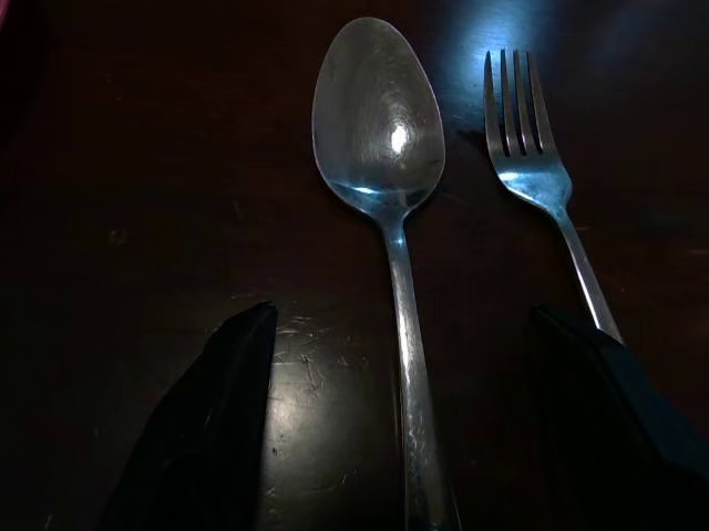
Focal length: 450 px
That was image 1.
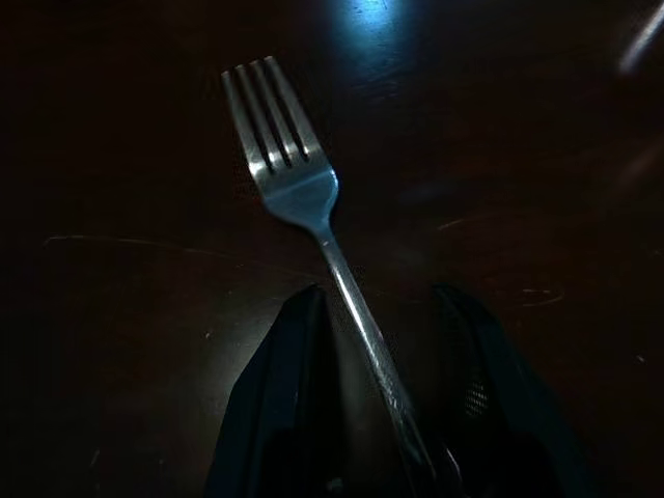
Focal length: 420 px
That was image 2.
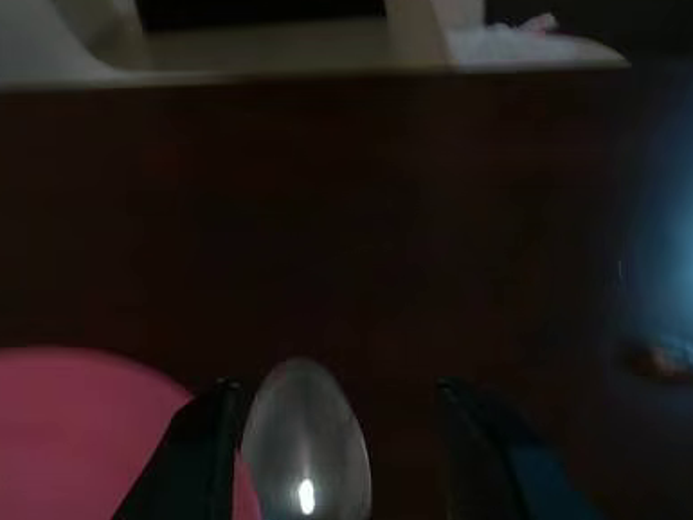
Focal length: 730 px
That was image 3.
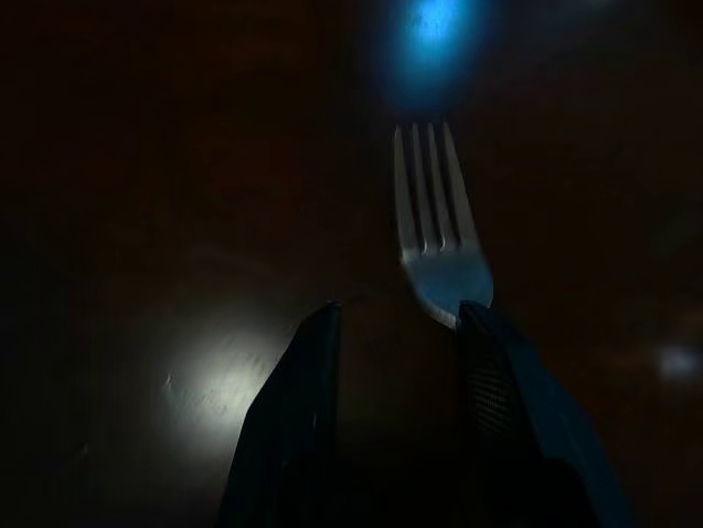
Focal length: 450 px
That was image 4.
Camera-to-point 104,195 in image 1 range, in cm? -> 12.3
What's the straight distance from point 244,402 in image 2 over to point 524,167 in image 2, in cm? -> 10.5
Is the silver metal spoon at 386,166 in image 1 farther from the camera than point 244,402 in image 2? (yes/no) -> Yes.
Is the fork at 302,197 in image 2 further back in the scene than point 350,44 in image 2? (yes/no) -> No.
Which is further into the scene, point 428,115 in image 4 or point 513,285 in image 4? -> point 428,115 in image 4
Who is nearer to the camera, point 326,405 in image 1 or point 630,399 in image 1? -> point 630,399 in image 1
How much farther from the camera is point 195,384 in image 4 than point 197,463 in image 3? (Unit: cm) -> 2.7
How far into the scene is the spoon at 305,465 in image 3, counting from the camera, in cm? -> 23.1
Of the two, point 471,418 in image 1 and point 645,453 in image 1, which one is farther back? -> point 471,418 in image 1
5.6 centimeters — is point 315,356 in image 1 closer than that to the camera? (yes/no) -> No.
